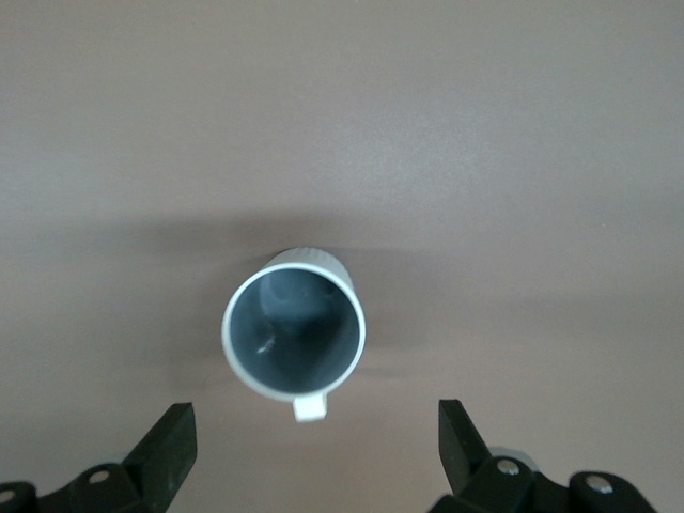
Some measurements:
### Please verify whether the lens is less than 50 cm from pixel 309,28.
yes

